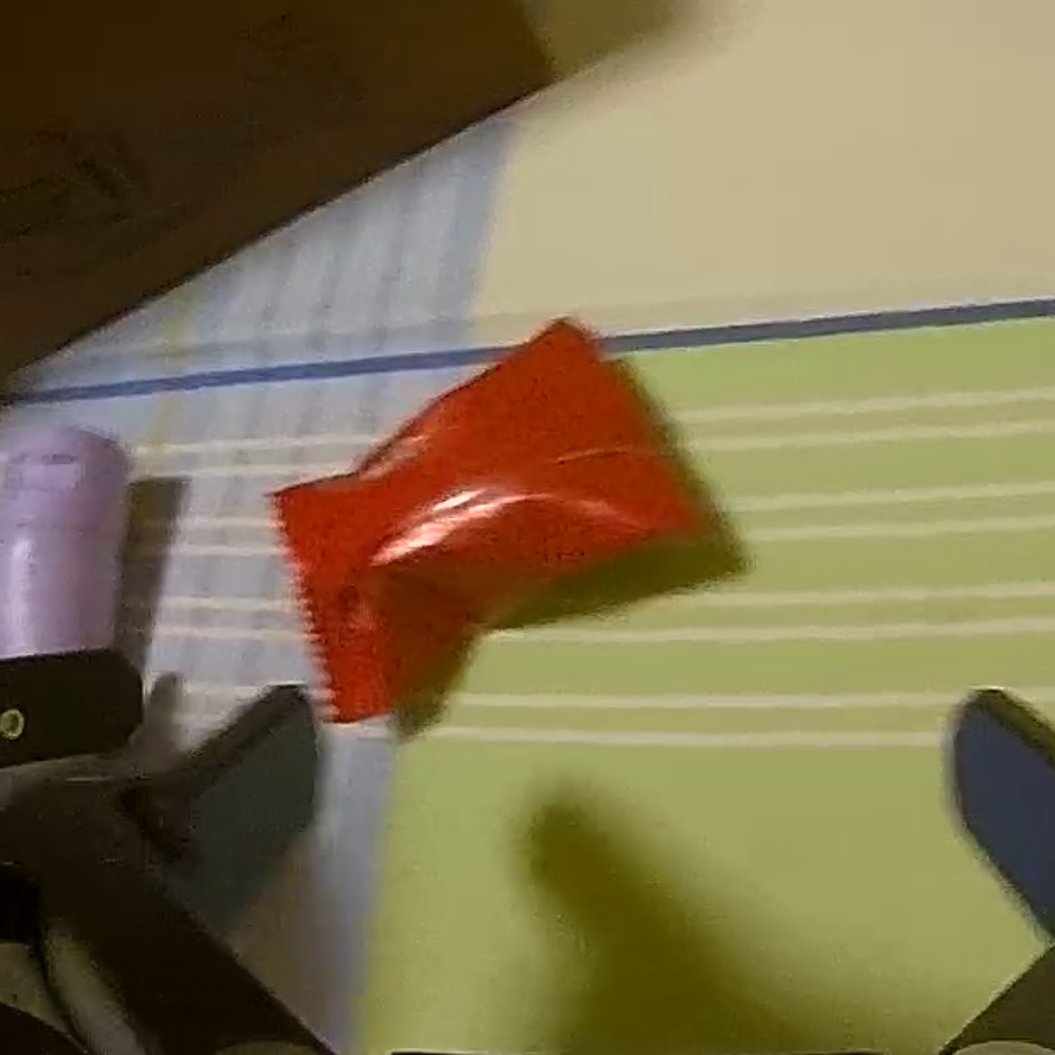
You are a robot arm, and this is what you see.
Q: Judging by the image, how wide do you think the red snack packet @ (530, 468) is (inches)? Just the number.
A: 1.4
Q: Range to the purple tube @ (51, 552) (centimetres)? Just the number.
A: 22.1
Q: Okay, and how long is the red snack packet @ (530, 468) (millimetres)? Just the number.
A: 67
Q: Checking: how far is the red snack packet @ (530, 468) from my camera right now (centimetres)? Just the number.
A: 20.1
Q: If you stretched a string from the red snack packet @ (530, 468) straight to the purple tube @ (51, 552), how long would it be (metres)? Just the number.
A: 0.099
